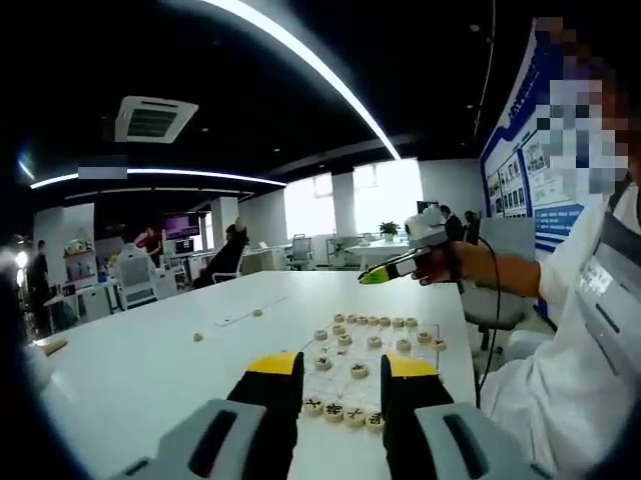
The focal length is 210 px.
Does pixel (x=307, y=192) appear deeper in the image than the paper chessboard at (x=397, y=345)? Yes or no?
Yes.
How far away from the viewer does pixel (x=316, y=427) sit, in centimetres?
Measured from the camera, pixel (x=316, y=427) is 18.6 centimetres away.
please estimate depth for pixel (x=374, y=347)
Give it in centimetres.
The distance between the lens and pixel (x=374, y=347) is 36.3 centimetres.
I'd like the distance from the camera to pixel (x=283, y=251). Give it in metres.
From where the picture was taken, pixel (x=283, y=251) is about 4.588 metres away.
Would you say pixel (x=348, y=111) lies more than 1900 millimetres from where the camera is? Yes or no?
Yes.
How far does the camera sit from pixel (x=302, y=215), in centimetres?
The estimated depth of pixel (x=302, y=215) from the camera is 588.0 centimetres.
